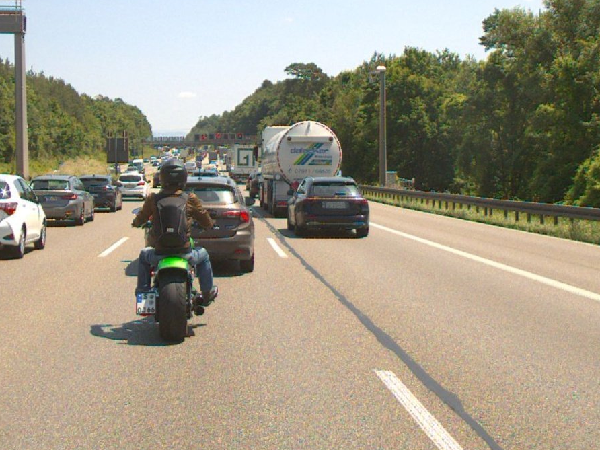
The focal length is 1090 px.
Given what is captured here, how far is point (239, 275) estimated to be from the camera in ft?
56.0

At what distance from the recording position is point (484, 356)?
975 centimetres

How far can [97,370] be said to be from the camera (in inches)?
345

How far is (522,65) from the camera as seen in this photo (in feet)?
220

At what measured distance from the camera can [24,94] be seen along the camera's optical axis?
43261 mm

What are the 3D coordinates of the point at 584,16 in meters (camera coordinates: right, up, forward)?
(16.69, 11.70, 64.26)

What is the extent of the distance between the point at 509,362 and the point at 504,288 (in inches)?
245

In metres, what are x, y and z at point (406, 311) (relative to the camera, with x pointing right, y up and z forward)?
(1.22, -0.95, 12.64)

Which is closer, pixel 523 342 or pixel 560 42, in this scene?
pixel 523 342

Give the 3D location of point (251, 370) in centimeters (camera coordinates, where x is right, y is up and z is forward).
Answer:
(-39, -111, 878)

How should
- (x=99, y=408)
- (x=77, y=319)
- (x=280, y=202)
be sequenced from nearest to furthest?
(x=99, y=408), (x=77, y=319), (x=280, y=202)

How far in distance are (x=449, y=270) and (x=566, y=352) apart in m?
8.47

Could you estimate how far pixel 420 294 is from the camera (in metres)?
14.6

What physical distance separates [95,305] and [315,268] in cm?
608

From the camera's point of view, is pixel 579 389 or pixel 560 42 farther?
pixel 560 42

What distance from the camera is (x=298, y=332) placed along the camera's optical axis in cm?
1092

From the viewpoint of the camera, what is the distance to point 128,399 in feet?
24.8

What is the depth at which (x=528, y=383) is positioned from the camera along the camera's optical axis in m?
8.33

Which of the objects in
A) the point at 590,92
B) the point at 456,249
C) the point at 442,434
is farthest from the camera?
the point at 590,92

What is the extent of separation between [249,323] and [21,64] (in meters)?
34.1

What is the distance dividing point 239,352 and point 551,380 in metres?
2.67

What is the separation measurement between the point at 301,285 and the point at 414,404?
7.97 metres

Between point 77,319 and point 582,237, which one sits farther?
point 582,237
